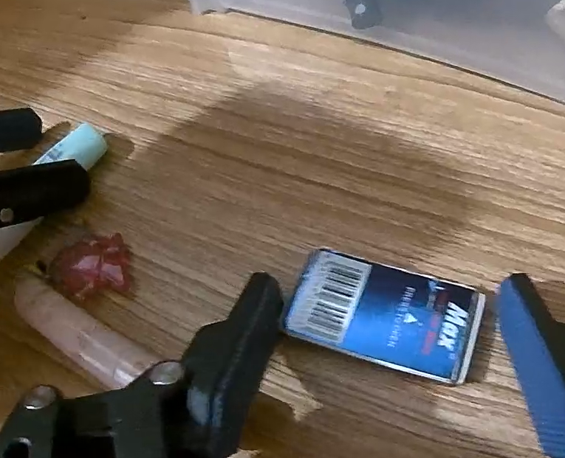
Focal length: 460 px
(1) Need to know the nearer one: the spot at pixel 298,128 or the spot at pixel 253,7.
Solution: the spot at pixel 298,128
(2) Which has the larger distance to the camera, the spot at pixel 433,148 or the spot at pixel 106,164?
Solution: the spot at pixel 106,164
(3) depth check: the spot at pixel 335,35 vs the spot at pixel 456,351, which is farther
Solution: the spot at pixel 335,35
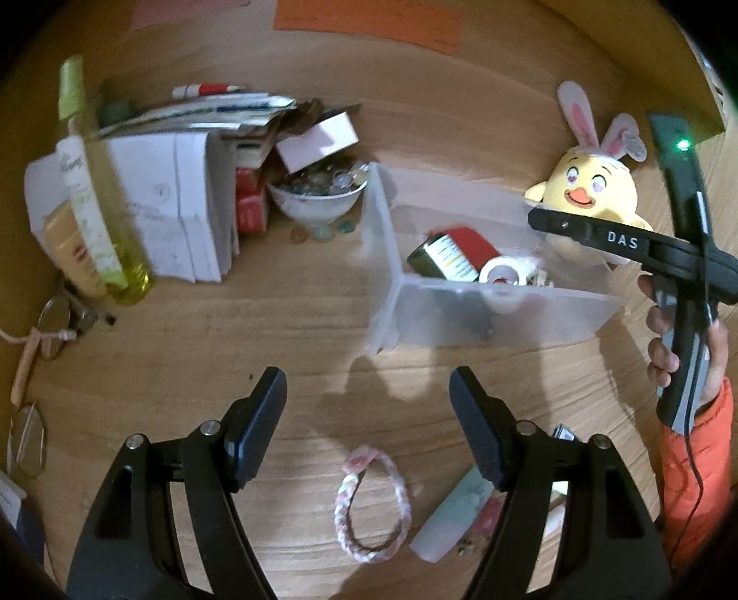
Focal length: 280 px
(4) Need to know the nearer one: the spot at pixel 540,145 or the spot at pixel 356,111.
Solution: the spot at pixel 356,111
(5) Which has the larger distance to the camera, the spot at pixel 345,204 or the spot at pixel 584,222?
Solution: the spot at pixel 345,204
(6) depth check: the spot at pixel 209,381 vs the spot at pixel 589,404, which is farther
Solution: the spot at pixel 589,404
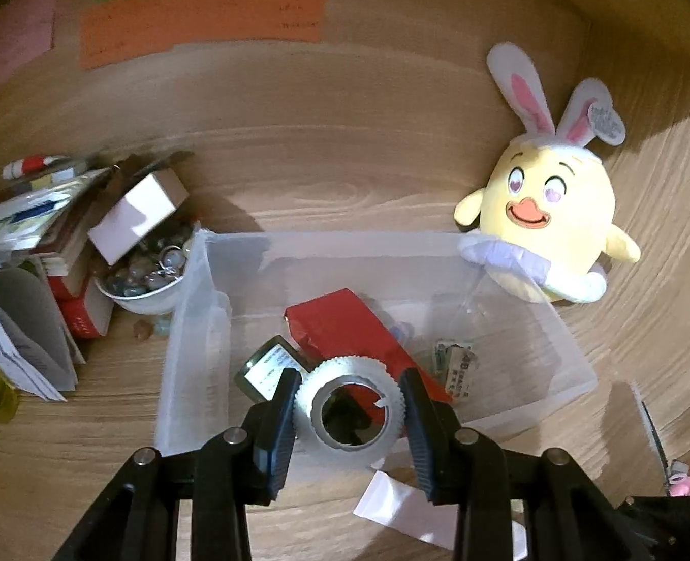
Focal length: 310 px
(7) Need to know the nearer one: the spot at pixel 271,181 or the spot at pixel 380,332.
Solution: the spot at pixel 380,332
(8) Which has the larger distance to the camera, the spot at pixel 534,100 or the spot at pixel 285,540?
Solution: the spot at pixel 534,100
